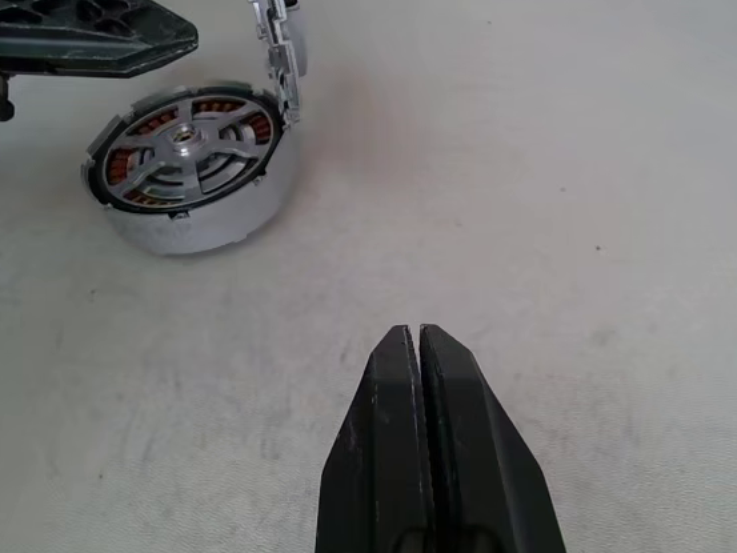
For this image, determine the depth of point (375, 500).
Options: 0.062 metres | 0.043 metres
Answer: 0.062 metres
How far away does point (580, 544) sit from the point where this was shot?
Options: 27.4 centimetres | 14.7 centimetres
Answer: 14.7 centimetres
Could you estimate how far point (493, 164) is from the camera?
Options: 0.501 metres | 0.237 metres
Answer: 0.237 metres
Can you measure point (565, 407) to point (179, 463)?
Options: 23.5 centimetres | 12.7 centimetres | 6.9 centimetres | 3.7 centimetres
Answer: 12.7 centimetres
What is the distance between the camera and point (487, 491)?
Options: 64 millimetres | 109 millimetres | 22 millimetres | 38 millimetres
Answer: 64 millimetres
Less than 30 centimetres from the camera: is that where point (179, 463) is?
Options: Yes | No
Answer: Yes
